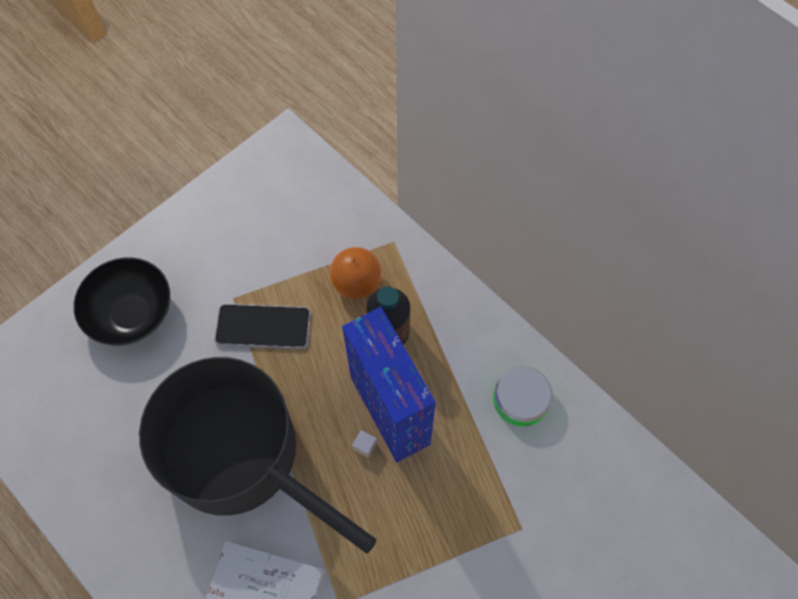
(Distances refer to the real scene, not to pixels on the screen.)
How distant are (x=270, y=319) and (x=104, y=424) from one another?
289 mm

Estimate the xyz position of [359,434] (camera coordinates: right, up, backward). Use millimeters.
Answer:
(-57, -195, -1213)

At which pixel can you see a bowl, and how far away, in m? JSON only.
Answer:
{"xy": [122, 301], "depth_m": 1.326}

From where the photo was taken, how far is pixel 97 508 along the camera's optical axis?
1.198m

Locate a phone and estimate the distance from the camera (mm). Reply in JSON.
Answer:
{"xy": [262, 326], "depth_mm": 1302}

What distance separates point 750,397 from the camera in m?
1.504

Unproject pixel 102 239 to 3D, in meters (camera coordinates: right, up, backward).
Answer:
(-0.776, 0.158, -2.202)

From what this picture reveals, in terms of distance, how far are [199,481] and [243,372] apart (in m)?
0.168

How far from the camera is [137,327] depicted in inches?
51.46

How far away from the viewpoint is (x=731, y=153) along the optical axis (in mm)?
1132

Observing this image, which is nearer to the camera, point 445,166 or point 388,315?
point 388,315

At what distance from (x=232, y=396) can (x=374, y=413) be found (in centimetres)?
22.5

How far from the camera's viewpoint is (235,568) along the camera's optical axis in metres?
1.133

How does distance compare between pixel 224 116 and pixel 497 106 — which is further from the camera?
pixel 224 116

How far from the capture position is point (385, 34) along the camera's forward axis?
2.480 metres

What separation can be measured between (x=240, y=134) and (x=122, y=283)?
1.094 meters

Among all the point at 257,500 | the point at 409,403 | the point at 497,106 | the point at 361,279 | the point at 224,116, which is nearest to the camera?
the point at 409,403

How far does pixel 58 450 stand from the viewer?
123.2 cm

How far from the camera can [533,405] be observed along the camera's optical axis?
122.2cm
